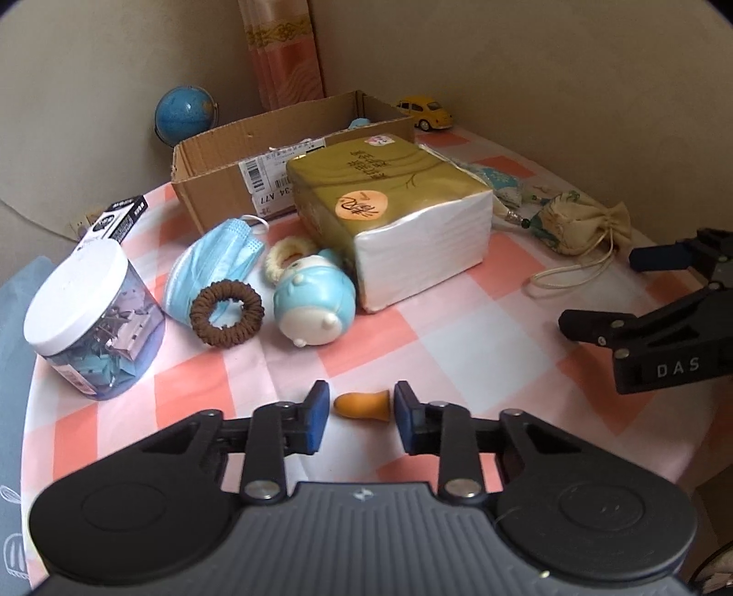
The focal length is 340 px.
Operator: Given the surface at column 314, row 28 and the surface at column 387, row 311, return the one farther from the camera.
A) the surface at column 387, row 311
B) the surface at column 314, row 28
Robot: B)
Operator: What's the camera depth reading for the surface at column 191, row 99?
A) 6337 mm
B) 3173 mm
C) 1589 mm
D) 795 mm
Robot: D)
Operator: The surface at column 363, row 278 and the surface at column 582, row 74: how much farther off is the second one?
A) 65 mm
B) 34 mm
Robot: B)
